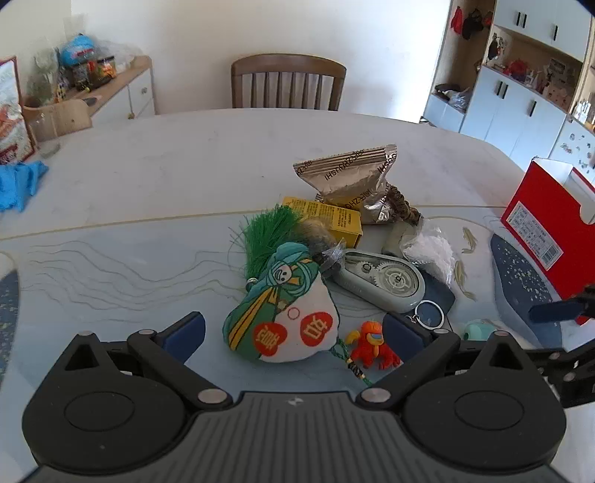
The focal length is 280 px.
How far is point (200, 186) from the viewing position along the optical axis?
0.304m

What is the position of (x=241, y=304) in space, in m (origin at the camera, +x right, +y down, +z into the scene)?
(-0.033, 0.036, 0.173)

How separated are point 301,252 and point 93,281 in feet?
0.617

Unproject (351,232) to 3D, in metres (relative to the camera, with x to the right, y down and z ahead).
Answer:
(0.047, -0.013, 0.229)

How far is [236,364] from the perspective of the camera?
17.4 cm

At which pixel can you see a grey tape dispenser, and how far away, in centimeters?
(386, 282), 21.7 centimeters

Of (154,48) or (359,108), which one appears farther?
(359,108)

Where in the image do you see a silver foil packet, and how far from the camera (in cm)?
[353,178], 23.6 cm

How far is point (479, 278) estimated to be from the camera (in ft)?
0.809

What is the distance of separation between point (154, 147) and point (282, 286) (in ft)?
1.095

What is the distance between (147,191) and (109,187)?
0.209 feet

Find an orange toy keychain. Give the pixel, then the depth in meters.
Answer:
(372, 346), 0.176 meters

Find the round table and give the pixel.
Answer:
[148, 178]

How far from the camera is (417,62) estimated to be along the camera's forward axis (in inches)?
40.07

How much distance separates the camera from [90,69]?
58.0 cm

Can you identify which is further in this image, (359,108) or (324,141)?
(359,108)

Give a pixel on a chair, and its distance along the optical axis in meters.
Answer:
[286, 81], 0.977 meters

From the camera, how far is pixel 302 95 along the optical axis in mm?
1032

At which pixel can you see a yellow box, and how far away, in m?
(331, 217), 0.238 m

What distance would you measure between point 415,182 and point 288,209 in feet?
0.738

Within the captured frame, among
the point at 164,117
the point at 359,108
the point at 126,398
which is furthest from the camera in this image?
the point at 359,108

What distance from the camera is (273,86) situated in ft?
3.214

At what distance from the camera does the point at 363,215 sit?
25.8 centimetres
